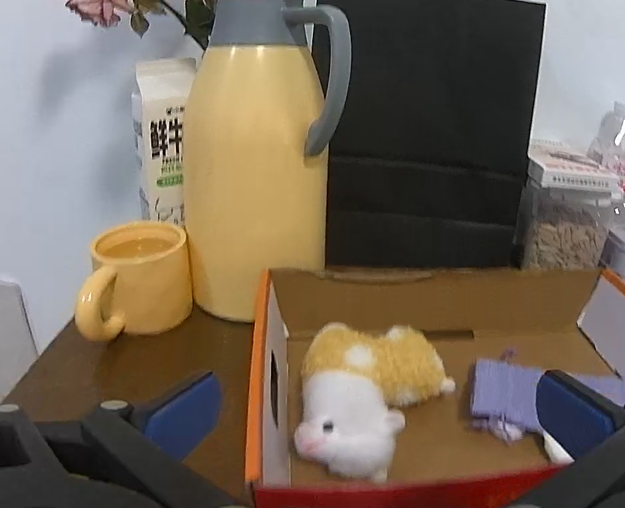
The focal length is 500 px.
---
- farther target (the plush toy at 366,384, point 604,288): point 604,288
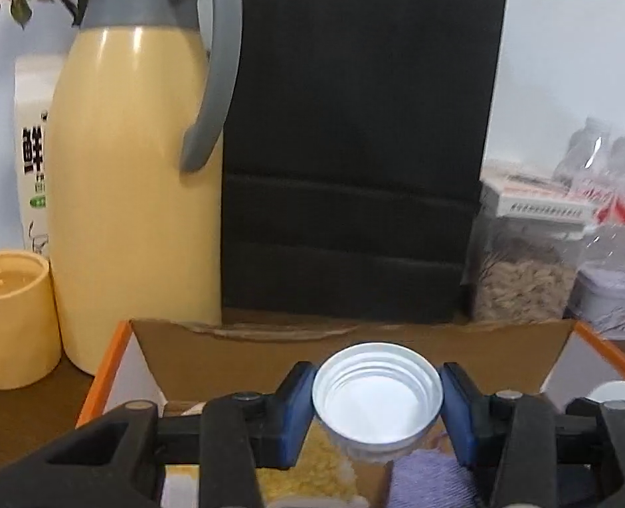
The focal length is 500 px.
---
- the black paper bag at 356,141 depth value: 433 mm
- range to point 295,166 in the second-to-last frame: 418 mm
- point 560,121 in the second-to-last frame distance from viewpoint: 598 mm
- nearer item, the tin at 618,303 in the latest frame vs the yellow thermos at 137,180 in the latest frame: the yellow thermos
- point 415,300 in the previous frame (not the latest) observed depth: 429 mm
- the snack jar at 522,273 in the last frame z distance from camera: 444 mm
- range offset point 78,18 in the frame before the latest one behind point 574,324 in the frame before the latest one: 173 mm
